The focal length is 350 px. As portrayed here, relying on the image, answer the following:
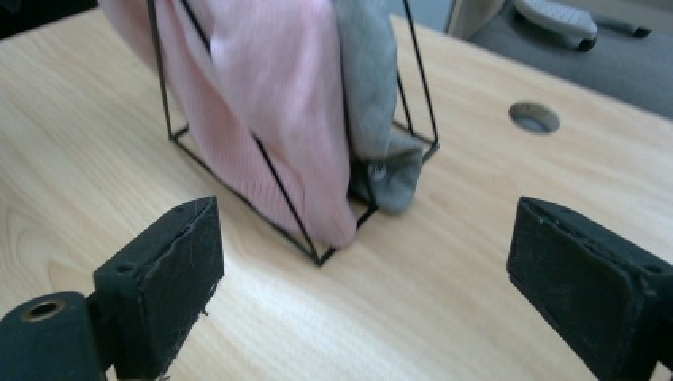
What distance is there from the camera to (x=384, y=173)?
0.259 metres

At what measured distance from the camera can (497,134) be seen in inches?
12.94

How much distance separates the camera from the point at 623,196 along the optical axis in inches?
11.21

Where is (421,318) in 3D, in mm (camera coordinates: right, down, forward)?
(54, 81, 219)

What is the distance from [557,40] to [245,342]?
1888 millimetres

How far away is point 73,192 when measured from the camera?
11.03 inches

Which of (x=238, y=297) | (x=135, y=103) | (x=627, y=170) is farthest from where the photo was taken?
(x=135, y=103)

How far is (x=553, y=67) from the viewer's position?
56.22 inches

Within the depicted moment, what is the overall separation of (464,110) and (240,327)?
28.7 cm

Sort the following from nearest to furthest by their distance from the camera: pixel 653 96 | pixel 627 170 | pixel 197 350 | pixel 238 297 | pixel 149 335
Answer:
pixel 149 335
pixel 197 350
pixel 238 297
pixel 627 170
pixel 653 96

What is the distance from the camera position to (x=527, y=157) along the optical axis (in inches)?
12.19

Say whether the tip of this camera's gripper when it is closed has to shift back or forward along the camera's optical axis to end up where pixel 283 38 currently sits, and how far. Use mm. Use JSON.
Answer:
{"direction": "forward", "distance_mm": 48}

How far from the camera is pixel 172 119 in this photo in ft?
1.099

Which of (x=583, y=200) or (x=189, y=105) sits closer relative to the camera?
(x=189, y=105)

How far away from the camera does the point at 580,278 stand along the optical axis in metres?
0.071

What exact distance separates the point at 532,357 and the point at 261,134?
0.206 metres

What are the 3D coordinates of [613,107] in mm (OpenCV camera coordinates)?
(290, -87, 358)

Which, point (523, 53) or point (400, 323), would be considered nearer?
point (400, 323)

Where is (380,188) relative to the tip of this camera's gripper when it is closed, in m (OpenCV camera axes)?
(0.025, -0.008, 0.150)

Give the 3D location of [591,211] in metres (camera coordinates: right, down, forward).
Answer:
(0.204, 0.017, 0.274)

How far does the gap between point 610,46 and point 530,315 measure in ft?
6.061

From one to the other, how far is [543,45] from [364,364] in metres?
1.784

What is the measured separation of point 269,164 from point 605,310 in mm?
179

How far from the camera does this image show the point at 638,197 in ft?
0.930

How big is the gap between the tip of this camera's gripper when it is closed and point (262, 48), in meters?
0.097

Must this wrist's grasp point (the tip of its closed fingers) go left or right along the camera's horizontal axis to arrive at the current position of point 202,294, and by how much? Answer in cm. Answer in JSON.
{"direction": "left", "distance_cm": 4.1}

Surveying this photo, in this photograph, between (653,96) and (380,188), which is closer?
(380,188)
